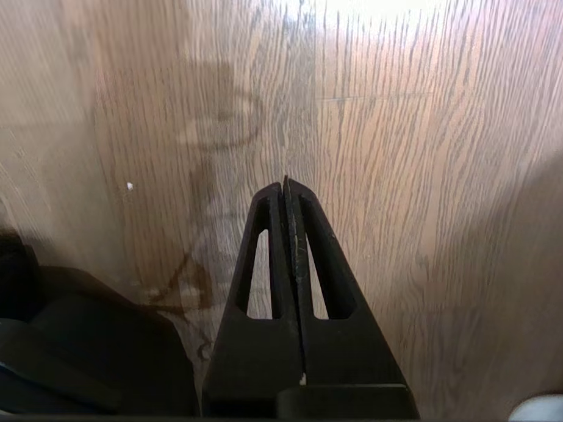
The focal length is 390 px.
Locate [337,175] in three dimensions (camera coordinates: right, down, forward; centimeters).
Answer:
(6.4, -4.3, 47.0)

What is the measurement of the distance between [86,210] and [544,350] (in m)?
0.68

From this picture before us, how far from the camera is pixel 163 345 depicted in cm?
55.6

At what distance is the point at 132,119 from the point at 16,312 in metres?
0.28

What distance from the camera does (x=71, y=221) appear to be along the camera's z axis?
1.577 feet

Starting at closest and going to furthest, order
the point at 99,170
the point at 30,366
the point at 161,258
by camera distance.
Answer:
the point at 30,366 < the point at 99,170 < the point at 161,258

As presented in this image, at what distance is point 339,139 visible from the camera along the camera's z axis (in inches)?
17.78

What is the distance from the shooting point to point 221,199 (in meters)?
0.48

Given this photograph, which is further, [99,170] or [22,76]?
[99,170]

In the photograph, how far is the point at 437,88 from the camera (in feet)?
1.38

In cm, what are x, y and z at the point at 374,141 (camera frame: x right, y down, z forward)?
(10.3, -8.0, 45.0)

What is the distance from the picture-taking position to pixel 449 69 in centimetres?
41.2

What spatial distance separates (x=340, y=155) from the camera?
18.10 inches

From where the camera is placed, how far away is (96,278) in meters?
0.53

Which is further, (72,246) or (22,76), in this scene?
(72,246)

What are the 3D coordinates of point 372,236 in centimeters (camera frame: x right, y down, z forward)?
(11.3, 3.1, 50.4)

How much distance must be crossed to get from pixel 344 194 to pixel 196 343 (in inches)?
12.74

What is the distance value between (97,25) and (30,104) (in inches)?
4.67

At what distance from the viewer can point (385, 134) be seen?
1.464ft

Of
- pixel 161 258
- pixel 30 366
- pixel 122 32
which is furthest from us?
pixel 161 258

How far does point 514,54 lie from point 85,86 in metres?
0.44

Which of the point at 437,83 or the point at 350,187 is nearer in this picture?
the point at 437,83

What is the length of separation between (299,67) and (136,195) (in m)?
0.24
